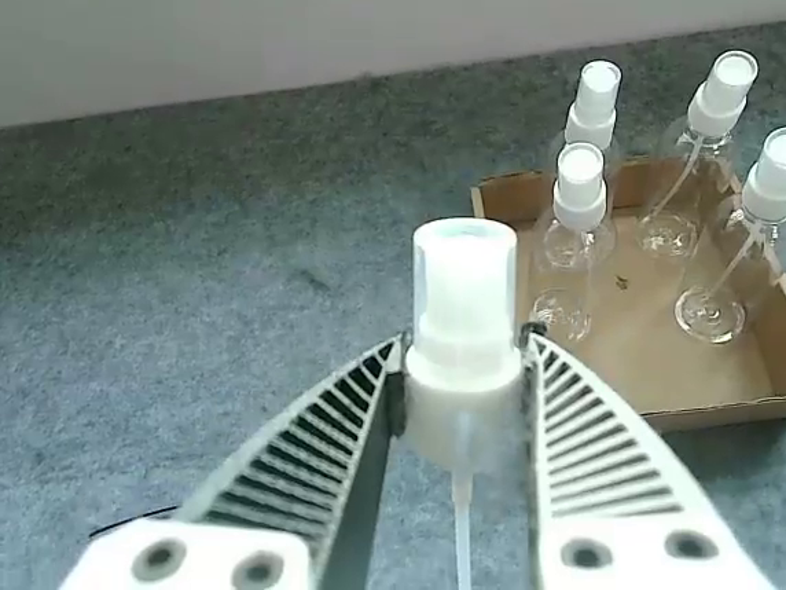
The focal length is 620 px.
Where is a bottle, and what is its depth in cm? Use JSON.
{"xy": [694, 156], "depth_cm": 31.6}
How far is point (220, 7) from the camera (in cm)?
44.4
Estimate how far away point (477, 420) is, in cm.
12.1
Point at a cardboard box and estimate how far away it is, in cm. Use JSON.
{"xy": [682, 383], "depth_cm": 33.5}
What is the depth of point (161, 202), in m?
0.445
